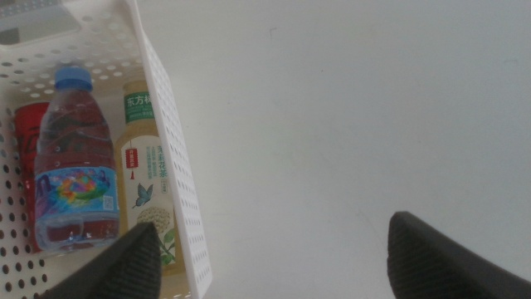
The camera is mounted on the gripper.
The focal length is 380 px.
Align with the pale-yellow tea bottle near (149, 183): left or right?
Pretty sure it's left.
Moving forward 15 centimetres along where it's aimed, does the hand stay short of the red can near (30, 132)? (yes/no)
yes
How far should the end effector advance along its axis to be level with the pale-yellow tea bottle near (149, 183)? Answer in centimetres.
Approx. 18.9 centimetres.
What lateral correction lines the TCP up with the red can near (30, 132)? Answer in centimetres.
Estimate: 22.2 centimetres to the left.
